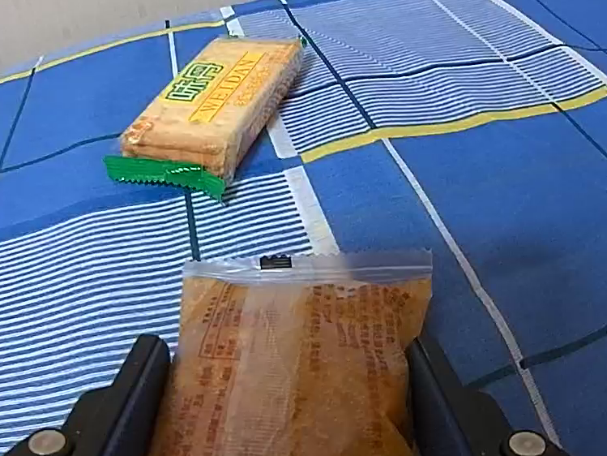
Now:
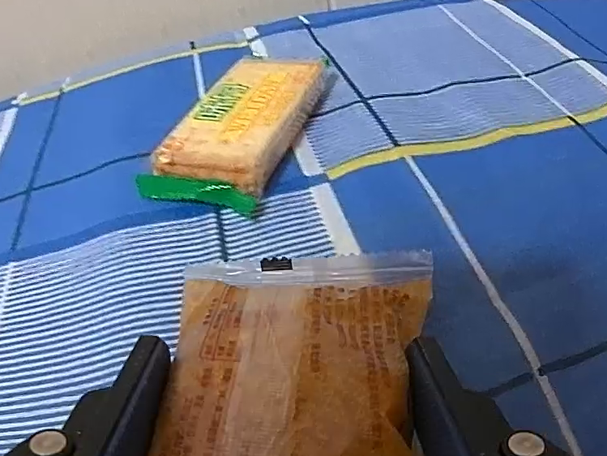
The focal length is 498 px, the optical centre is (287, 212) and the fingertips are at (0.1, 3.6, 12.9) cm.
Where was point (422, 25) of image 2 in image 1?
[404, 7]
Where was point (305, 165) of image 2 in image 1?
[279, 147]
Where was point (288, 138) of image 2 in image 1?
[261, 119]
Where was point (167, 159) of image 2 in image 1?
[136, 140]
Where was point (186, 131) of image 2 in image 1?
[158, 110]
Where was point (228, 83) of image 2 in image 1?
[202, 62]
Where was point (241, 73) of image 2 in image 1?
[215, 52]
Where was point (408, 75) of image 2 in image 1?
[387, 57]
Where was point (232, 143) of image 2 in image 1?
[204, 123]
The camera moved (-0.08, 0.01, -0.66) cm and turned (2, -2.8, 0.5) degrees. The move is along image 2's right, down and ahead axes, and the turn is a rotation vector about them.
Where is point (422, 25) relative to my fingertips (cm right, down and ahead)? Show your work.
Same point in image 1: (404, 7)
Lens distortion: too large to triangulate
Depth ≈ 30.2 cm
Right of the camera ≈ 8.9 cm
Down from the camera ≈ -12.3 cm
Offset = (right, down, depth) - fingertips = (8.9, -12.3, 30.2) - (0.1, 3.6, 12.9) = (8.8, -15.9, 17.3) cm
Would the fingertips close on that exact spot? no
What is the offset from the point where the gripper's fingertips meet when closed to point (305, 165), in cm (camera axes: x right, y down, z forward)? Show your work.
Same point in image 1: (279, 147)
Lens distortion: small
With the camera's turn undone = (279, 147) rotated by (-2, 2.8, -0.5) degrees = (303, 165)
Disparity in x = 303 - 305 = -2 px, too small to triangulate
Depth ≈ 20.8 cm
Right of the camera = (x - centre x) × depth / focal length = (305 - 287) × 20.8 / 498 = 0.8 cm
Down from the camera = (y - centre y) × depth / focal length = (165 - 212) × 20.8 / 498 = -2.0 cm
Offset = (right, down, depth) - fingertips = (0.8, -2.0, 20.8) - (0.1, 3.6, 12.9) = (0.7, -5.6, 7.9) cm
Would the fingertips close on that exact spot? no
